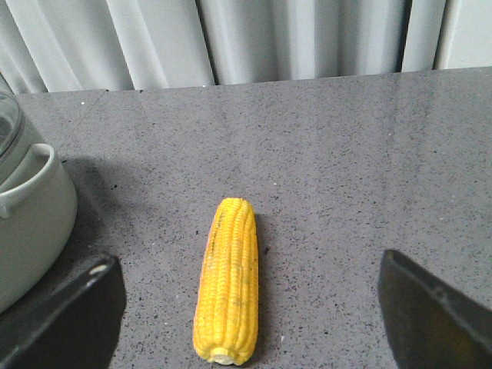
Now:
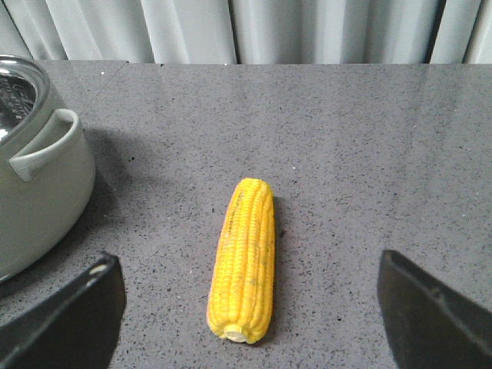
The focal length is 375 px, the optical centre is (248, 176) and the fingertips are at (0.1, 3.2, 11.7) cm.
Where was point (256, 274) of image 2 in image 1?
[240, 294]
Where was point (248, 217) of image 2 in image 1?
[230, 237]
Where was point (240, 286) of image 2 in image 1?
[224, 308]
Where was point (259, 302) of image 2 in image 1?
[244, 322]
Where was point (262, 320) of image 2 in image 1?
[248, 341]
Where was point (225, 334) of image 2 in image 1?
[212, 357]
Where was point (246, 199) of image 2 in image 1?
[227, 219]
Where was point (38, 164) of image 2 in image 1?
[16, 201]
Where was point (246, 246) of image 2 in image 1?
[228, 266]
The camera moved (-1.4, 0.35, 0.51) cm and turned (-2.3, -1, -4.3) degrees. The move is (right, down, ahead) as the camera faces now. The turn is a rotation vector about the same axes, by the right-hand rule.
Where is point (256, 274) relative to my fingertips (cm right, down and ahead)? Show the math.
Match in image 1: (240, 294)
Lens distortion: small
Corrected for the turn = (240, 294) rotated by (2.3, 1, 4.3) degrees = (238, 277)
Shift in x = 238 - 256 = -18 px
Pixels from centre = 238 - 248 = -10 px
Depth = (focal length * move right - pixels from centre * move ahead) / shift = (375 * (-1.4) - (-10) * 0.51) / (-18) = (-525 - (-5.1)) / (-18) = -519.9 / (-18) = 28.9 cm
Right of the camera = (x - centre x) * depth / focal length = (256 - 248) * 28.9 / 375 = 0.6 cm
Down from the camera = (y - centre y) * depth / focal length = (274 - 176) * 28.9 / 375 = 7.6 cm
Offset = (right, down, depth) - fingertips = (0.6, 7.6, 28.9) - (0.1, 3.2, 11.7) = (0.5, 4.4, 17.2) cm
Between the fingers? no
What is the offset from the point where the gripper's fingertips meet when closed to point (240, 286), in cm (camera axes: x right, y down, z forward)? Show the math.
Match in image 1: (224, 308)
Lens distortion: small
Corrected for the turn = (224, 308) rotated by (2.3, 1, 4.3) degrees = (222, 289)
Shift in x = 222 - 240 = -18 px
Pixels from centre = 222 - 248 = -26 px
Depth = (focal length * move right - pixels from centre * move ahead) / shift = (375 * (-1.4) - (-26) * 0.51) / (-18) = (-525 - (-13.26)) / (-18) = -511.74 / (-18) = 28.4 cm
Right of the camera = (x - centre x) * depth / focal length = (240 - 248) * 28.4 / 375 = -0.6 cm
Down from the camera = (y - centre y) * depth / focal length = (286 - 176) * 28.4 / 375 = 8.3 cm
Offset = (right, down, depth) - fingertips = (-0.6, 8.3, 28.4) - (0.1, 3.2, 11.7) = (-0.7, 5.1, 16.7) cm
Between the fingers? no
